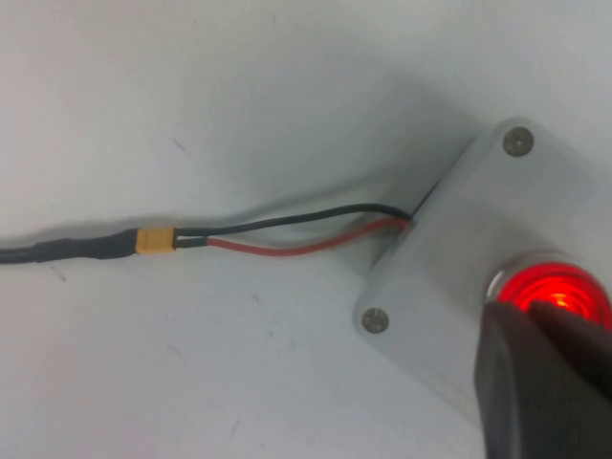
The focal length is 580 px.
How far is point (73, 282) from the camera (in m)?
0.245
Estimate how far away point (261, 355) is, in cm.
23.3
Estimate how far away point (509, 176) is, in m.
0.144
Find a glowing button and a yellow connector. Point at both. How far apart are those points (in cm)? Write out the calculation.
Glowing button: at (550, 282), depth ≈ 13.3 cm
Yellow connector: at (155, 240), depth ≈ 23.0 cm
Gap in the image plane ≈ 11.5 cm
Depth gap = 23.0 - 13.3 = 9.7 cm
Distance = √(gap in the image plane² + depth gap²) = √(11.5² + 9.7²) = 15.0 cm
